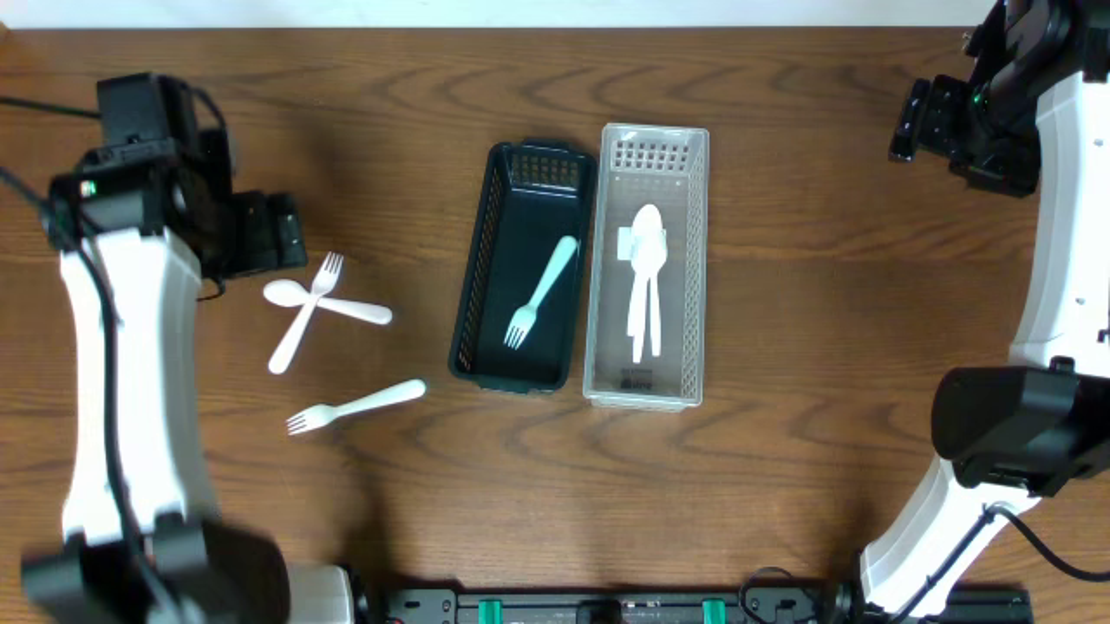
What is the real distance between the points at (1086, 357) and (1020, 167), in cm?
24.9
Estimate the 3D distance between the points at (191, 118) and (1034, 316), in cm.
57.9
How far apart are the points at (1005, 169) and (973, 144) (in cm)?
4.0
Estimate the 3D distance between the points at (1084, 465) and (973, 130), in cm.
26.2
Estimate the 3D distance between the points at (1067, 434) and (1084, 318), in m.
0.091
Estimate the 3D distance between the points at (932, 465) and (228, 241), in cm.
56.1
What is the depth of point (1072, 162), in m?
0.468
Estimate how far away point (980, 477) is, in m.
0.527
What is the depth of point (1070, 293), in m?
0.456
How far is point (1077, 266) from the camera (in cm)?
45.6
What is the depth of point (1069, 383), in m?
0.445
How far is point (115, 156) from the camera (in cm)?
53.0
